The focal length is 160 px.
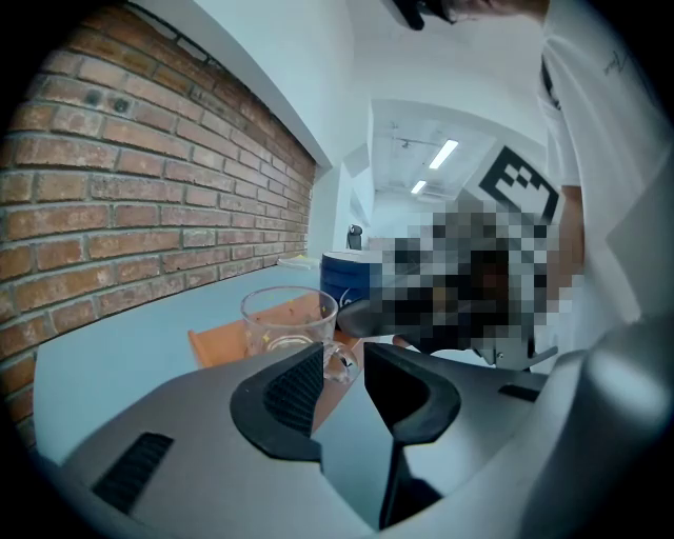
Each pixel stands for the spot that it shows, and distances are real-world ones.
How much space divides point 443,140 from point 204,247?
140.42 inches

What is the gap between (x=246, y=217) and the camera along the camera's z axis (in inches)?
21.22

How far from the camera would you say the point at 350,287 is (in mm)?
170

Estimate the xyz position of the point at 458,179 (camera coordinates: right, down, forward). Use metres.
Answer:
(3.135, -2.353, 3.283)

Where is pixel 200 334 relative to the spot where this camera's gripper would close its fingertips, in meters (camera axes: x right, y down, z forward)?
(-0.150, 0.014, 0.015)

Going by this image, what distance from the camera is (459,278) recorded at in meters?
0.083

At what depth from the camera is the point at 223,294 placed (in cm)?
37.9

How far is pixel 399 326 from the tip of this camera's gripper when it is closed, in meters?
0.037

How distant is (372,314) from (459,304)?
58 mm

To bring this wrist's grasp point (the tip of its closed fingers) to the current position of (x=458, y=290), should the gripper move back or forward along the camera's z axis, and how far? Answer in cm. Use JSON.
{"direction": "back", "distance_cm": 2.5}

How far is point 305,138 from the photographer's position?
644 mm

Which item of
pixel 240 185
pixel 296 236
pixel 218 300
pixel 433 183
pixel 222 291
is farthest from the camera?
pixel 433 183

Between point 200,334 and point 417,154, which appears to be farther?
point 417,154

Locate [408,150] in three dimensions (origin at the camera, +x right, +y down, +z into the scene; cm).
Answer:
(141.6, -246.0, 269.0)

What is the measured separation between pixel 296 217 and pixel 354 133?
28.56 inches

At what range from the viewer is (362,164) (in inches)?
45.98

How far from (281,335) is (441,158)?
383.7cm

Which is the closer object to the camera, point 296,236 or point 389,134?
point 296,236

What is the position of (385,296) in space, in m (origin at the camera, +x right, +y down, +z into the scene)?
(0.030, 0.018, 0.101)

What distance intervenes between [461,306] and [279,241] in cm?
81.5

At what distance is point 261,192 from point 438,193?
16.664 feet

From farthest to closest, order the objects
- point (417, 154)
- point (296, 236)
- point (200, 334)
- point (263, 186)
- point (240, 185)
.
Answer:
point (417, 154) > point (296, 236) > point (263, 186) > point (240, 185) > point (200, 334)

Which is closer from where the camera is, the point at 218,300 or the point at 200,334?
the point at 200,334

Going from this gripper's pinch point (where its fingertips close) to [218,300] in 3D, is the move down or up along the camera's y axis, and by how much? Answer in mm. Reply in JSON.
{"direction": "down", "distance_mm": 28}

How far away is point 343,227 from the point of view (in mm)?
1283

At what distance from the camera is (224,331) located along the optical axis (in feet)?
0.476

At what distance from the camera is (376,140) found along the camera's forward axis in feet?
8.486
